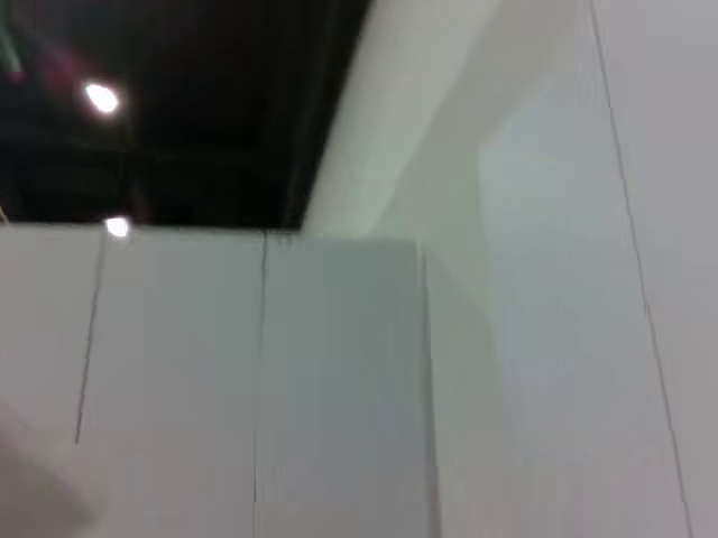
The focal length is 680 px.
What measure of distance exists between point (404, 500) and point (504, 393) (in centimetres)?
36.3

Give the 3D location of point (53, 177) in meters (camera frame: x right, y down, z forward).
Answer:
(-1.888, -0.564, 4.135)

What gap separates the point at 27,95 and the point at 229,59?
43.55 inches

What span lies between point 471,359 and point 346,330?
0.968ft

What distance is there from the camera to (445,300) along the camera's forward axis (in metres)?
1.234

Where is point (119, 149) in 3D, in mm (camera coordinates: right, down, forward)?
(-1433, -706, 3972)

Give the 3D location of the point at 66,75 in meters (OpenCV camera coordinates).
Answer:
(-1.536, -1.004, 3.518)

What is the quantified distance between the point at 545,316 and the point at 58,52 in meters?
3.270

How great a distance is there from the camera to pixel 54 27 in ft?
10.716

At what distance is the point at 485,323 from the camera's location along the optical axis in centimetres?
106.1

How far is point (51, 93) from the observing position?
11.821 feet

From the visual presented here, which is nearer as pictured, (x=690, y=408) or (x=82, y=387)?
(x=690, y=408)

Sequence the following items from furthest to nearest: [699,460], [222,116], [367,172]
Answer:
1. [222,116]
2. [367,172]
3. [699,460]

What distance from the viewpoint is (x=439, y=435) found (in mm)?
1239

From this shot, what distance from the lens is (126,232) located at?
130.6 cm

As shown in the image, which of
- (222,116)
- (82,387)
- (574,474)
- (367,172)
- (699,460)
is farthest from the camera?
(222,116)

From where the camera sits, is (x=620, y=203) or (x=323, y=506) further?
(x=323, y=506)

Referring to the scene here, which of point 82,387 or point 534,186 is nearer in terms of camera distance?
point 534,186

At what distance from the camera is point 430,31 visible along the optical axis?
140.5cm

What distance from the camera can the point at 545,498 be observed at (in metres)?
0.855

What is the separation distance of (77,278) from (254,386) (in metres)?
0.373

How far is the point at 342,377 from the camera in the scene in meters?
1.280

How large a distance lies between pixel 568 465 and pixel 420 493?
1.563 ft
